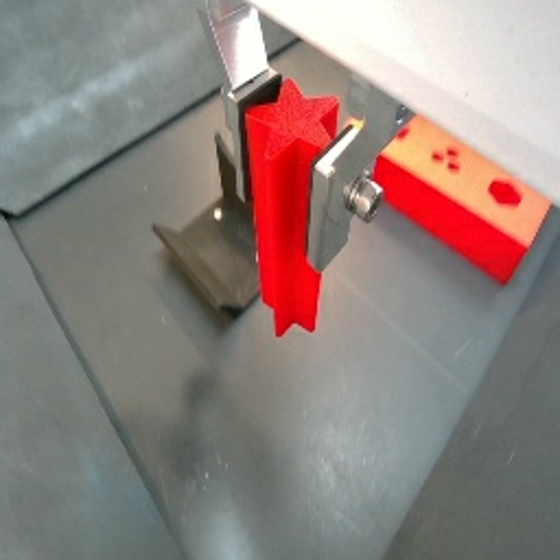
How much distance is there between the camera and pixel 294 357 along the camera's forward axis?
0.341 meters

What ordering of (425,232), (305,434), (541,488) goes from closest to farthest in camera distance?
1. (541,488)
2. (305,434)
3. (425,232)

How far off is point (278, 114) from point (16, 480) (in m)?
0.252

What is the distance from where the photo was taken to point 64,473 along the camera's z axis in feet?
0.817

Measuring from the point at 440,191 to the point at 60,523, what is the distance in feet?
1.350

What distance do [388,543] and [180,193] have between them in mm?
379

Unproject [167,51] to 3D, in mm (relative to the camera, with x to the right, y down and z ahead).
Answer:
(-169, -272, 537)

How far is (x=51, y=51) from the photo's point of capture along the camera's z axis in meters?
0.466

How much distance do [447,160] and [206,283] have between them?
0.297 meters

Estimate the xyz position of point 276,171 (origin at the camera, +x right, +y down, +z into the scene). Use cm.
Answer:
(0.1, -2.8, 11.7)

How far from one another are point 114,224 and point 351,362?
318mm

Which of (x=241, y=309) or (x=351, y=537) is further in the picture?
(x=241, y=309)

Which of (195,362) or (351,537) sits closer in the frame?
(351,537)

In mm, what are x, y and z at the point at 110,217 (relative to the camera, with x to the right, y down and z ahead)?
(-212, -61, 442)

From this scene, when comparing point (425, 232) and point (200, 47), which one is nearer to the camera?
point (425, 232)

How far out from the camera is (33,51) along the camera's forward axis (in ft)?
1.501

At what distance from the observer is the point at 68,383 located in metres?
0.307

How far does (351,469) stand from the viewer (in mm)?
290

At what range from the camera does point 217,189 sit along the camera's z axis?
462 millimetres

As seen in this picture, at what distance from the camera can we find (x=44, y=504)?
0.228 metres

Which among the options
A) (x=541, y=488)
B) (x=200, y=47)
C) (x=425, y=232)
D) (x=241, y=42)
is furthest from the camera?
(x=200, y=47)

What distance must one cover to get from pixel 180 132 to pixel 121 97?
0.091 m

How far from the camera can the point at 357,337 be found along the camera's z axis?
349 millimetres
